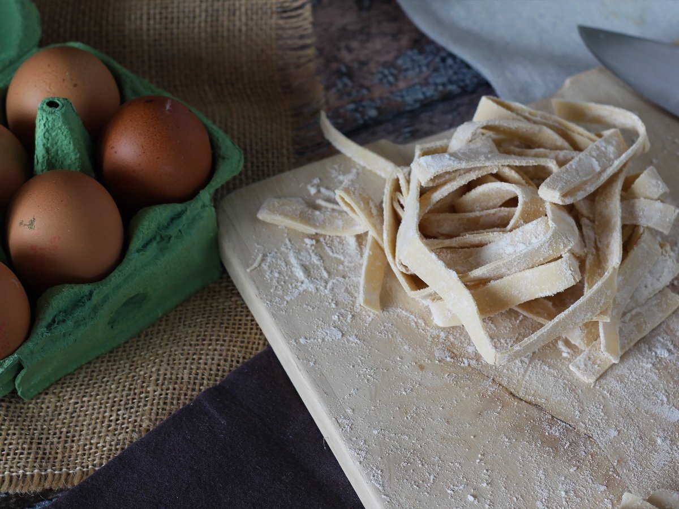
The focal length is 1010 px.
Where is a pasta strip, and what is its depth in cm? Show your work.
Position in the image: (516, 288)
Edges: (437, 315), (577, 268)
Span in pixels = √((577 - 437)² + (315 - 268)²) = 148 px
True span ≈ 5.9 cm
Distance from the camera = focal length · true span / span in pixels = 1010 · 5.9 / 148 = 40.3 cm
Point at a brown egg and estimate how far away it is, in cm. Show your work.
Position in the image: (64, 231)
Edges: (34, 290), (89, 176)
Span in pixels = √((89 - 34)² + (290 - 176)²) = 127 px
True span ≈ 4.8 cm
Distance from the camera = focal length · true span / span in pixels = 1010 · 4.8 / 127 = 38.2 cm
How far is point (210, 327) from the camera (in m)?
0.439
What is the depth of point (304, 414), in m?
0.410
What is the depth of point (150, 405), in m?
0.412
